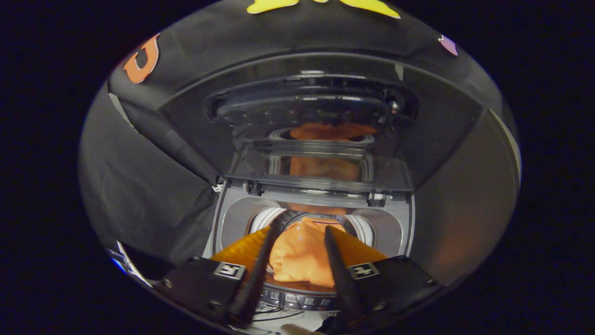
**Question:** Relative to the camera, is the spot at 262,196 farther off than the spot at 392,208?
(A) No
(B) Yes
**Answer:** B

**Question:** quick check: the spot at 355,202 or the spot at 184,209 closer to cam?
(A) the spot at 184,209
(B) the spot at 355,202
**Answer:** B

**Question:** distance camera the spot at 223,226
(A) 1.9 in
(B) 8.4 in
(C) 4.0 in
**Answer:** B

**Question:** is the camera less than 5.3 in away from the spot at 391,208
(A) Yes
(B) No
**Answer:** B

